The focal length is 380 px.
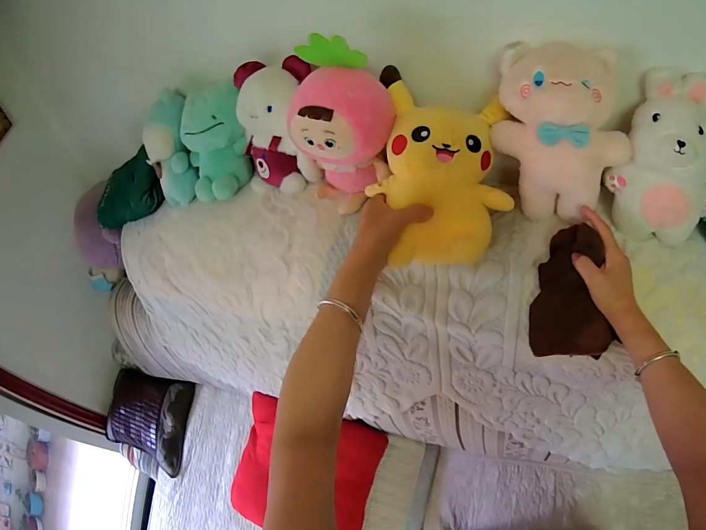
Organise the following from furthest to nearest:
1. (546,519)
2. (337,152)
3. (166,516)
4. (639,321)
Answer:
(166,516) > (546,519) > (337,152) > (639,321)

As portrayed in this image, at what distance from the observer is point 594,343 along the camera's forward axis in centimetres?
41.0

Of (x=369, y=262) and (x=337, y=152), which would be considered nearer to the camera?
(x=369, y=262)

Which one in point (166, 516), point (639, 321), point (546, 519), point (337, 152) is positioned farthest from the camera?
point (166, 516)

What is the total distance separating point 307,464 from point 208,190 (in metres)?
0.54

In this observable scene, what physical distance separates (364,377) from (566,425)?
380 millimetres

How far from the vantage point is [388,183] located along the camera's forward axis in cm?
49.1

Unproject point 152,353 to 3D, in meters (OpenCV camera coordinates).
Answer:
(-0.647, 0.243, 1.052)

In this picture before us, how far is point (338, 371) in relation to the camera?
1.299ft

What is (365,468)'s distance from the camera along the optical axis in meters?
0.80

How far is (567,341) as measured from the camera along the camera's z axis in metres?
0.43

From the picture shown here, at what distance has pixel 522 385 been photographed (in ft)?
1.80

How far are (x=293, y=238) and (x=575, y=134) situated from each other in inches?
17.14

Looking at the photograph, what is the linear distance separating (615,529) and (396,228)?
2.866 feet

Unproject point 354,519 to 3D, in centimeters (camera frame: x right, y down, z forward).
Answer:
(-3.0, 58.1, 74.5)

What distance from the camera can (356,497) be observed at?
0.76 m

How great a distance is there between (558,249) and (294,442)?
39.0 centimetres

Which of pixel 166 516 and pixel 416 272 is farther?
pixel 166 516

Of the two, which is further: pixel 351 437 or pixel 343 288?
pixel 351 437

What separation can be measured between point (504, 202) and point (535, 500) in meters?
0.70

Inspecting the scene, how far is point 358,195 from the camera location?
0.58 meters

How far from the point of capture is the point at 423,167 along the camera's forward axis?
17.94 inches

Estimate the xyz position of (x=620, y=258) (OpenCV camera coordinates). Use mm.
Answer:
(312, -16, 369)
